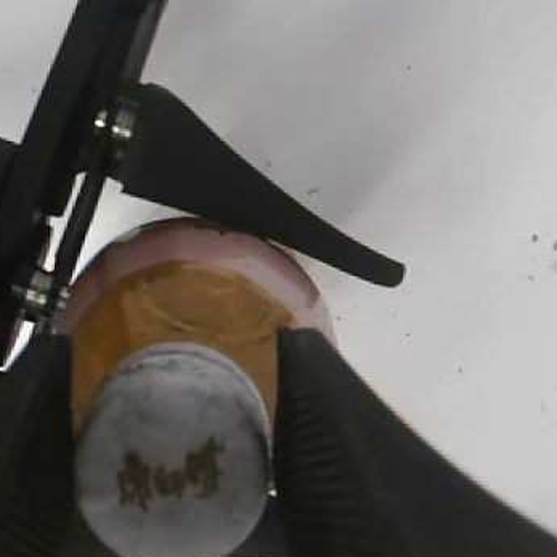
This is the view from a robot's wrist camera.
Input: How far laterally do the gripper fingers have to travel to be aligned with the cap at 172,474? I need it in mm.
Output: Roughly 1mm to the left.
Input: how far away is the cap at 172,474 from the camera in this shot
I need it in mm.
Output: That's 110mm.
